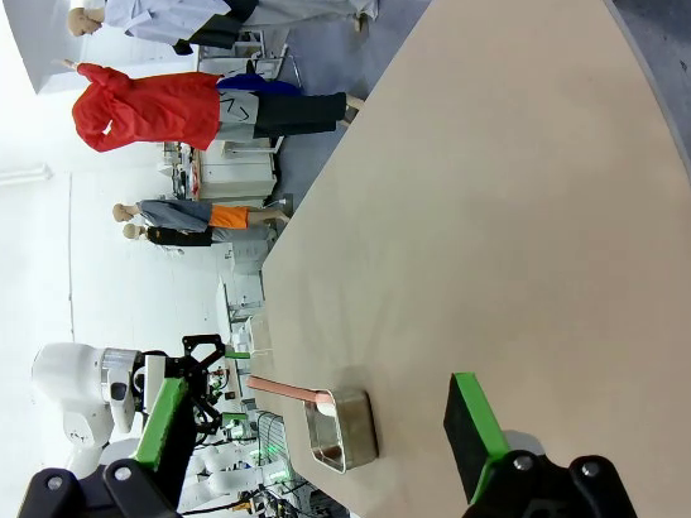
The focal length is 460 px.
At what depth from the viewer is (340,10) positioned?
2.229 metres

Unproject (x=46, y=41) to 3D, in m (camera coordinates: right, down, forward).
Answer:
(-3.017, -2.251, 3.586)

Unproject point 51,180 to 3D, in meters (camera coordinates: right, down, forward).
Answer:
(-3.756, -1.037, 4.975)

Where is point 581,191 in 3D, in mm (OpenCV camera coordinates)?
(159, -46, 279)

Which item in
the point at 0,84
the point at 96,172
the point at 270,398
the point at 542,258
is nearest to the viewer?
the point at 542,258

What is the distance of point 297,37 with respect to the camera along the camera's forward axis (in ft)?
11.534

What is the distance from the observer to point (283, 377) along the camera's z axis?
3.847ft

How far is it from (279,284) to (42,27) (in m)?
4.318

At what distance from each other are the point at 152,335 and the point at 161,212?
162.7cm

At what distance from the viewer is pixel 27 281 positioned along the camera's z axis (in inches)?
177.77

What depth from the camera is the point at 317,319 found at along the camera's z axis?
0.849 meters

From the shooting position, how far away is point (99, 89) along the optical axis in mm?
2184

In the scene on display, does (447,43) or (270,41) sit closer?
(447,43)

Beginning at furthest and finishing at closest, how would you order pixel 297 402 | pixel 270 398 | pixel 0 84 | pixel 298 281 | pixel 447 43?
pixel 0 84, pixel 270 398, pixel 297 402, pixel 298 281, pixel 447 43

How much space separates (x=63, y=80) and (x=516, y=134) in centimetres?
509.5

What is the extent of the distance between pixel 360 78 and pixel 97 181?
4.266m

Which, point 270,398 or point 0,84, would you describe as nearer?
point 270,398

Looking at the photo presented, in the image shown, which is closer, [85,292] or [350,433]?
[350,433]

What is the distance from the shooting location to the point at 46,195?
192.68 inches

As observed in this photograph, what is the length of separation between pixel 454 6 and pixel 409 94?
11.7cm

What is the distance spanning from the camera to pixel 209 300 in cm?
542.2

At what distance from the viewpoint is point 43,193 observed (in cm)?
488.4

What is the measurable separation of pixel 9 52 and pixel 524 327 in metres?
4.502
